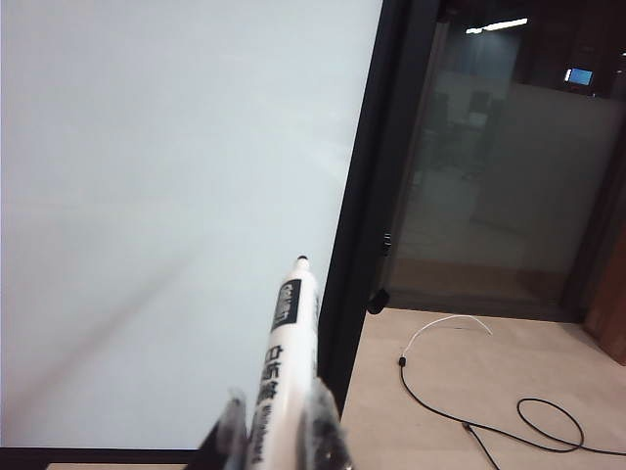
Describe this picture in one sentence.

A gripper holds a white marker with its black tip pointing toward a black-framed whiteboard, with a cable lying on the tan floor and a glass panel in the background.

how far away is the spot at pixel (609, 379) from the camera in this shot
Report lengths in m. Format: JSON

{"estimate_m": 1.85}

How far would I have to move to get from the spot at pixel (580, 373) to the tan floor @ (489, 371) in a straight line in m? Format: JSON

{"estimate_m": 0.44}

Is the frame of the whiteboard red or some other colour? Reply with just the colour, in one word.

Black

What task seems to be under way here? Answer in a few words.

Writing or drawing on a whiteboard

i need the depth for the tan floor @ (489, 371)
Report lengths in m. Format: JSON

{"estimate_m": 1.76}

